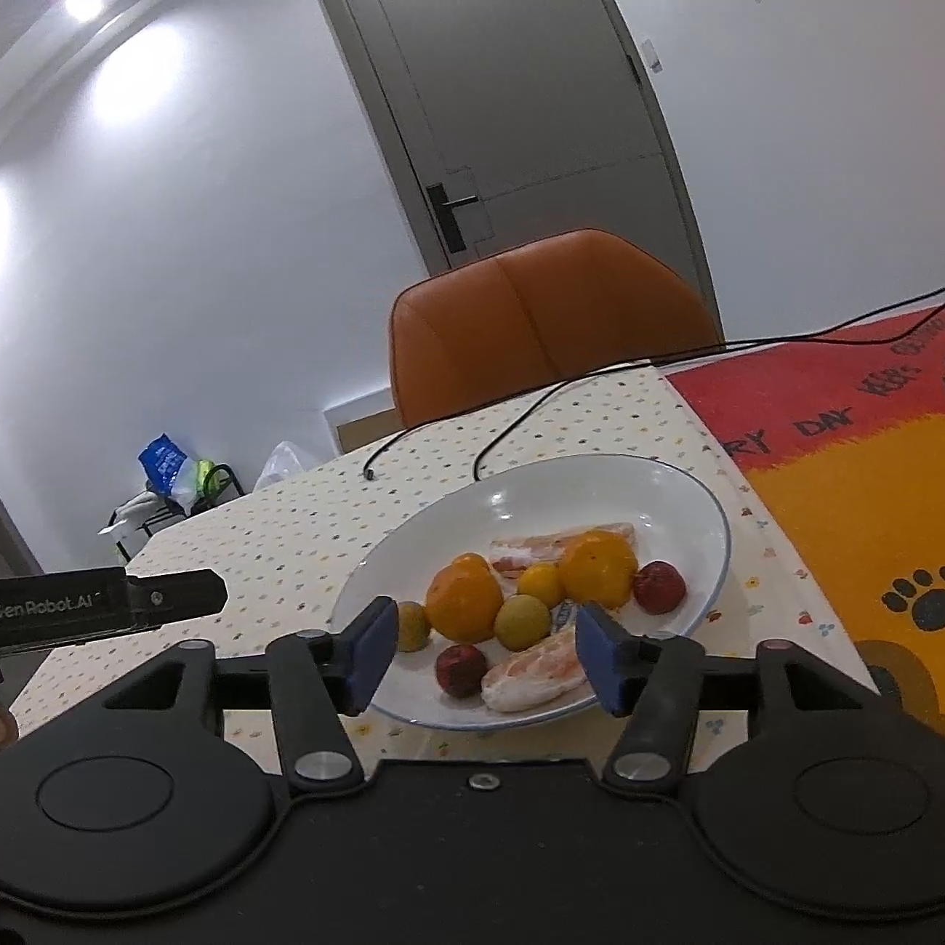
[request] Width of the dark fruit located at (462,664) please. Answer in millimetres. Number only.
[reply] 23
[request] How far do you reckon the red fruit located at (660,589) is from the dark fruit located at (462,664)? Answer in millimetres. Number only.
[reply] 97
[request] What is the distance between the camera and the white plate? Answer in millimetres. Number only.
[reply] 271
